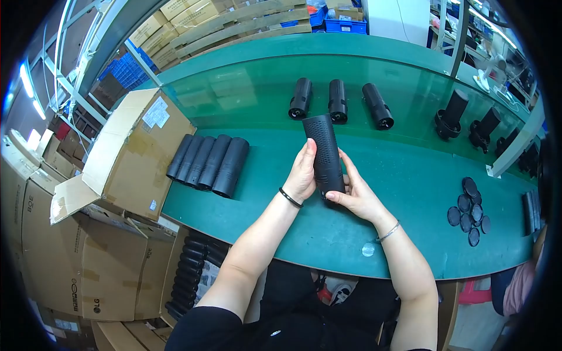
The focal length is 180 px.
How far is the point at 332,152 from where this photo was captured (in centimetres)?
31.1

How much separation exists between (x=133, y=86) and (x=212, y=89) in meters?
1.145

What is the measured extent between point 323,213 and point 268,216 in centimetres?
12.8

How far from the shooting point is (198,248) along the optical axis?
34.45 inches

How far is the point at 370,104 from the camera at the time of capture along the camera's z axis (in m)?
0.452

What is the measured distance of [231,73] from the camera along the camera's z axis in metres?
1.522

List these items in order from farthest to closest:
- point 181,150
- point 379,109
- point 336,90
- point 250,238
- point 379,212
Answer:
point 181,150 > point 336,90 > point 379,109 > point 250,238 > point 379,212

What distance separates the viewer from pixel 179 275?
2.746 feet

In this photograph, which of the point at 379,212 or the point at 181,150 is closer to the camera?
the point at 379,212

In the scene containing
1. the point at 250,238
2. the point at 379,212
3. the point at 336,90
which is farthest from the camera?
the point at 336,90

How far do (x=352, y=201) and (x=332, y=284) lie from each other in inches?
33.27

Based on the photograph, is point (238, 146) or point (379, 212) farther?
point (238, 146)

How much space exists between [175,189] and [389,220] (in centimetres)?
60.5

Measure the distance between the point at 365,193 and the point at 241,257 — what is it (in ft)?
0.878

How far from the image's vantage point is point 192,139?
54.8 centimetres

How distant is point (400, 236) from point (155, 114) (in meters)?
0.699

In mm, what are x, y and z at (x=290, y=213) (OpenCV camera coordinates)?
(27, 70, 350)

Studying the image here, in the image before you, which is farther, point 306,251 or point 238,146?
point 238,146

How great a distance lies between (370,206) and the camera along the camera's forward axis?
0.970ft

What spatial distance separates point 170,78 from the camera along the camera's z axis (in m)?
1.078

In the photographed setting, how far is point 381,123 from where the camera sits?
0.426 metres

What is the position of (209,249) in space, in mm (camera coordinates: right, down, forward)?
(-362, 385, 871)

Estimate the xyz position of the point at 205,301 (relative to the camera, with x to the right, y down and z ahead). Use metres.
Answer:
(-0.113, 0.197, 0.221)
